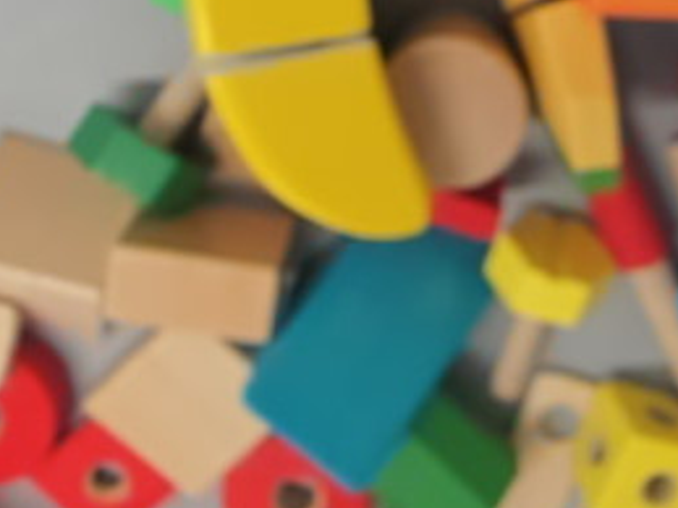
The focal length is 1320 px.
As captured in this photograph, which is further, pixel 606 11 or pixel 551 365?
pixel 551 365

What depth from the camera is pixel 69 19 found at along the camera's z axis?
39.4 cm

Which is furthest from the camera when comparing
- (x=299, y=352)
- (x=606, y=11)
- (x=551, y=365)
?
(x=551, y=365)

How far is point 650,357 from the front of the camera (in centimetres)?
41.8

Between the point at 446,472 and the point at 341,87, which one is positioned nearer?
the point at 341,87

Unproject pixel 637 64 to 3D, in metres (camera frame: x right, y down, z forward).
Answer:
(0.087, -0.056, 0.381)

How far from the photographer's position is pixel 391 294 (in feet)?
1.279

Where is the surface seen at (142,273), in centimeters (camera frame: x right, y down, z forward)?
(-5.2, 0.5, 37.2)

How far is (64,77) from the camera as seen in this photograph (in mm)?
401

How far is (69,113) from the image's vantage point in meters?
0.405

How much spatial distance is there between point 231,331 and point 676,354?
0.441 ft

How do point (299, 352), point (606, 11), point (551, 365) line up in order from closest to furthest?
1. point (606, 11)
2. point (299, 352)
3. point (551, 365)

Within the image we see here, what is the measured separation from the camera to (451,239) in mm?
400

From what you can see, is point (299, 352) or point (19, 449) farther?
point (19, 449)

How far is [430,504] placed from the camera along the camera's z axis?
0.400 m

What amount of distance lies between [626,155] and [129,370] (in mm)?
160

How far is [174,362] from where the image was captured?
0.407 metres

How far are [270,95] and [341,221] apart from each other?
0.038 meters

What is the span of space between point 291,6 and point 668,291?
6.04 inches

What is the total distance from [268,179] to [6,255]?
0.106 meters

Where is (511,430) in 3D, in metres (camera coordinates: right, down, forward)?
(0.056, 0.057, 0.432)

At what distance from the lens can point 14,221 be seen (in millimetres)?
398

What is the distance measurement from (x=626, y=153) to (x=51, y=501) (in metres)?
0.211
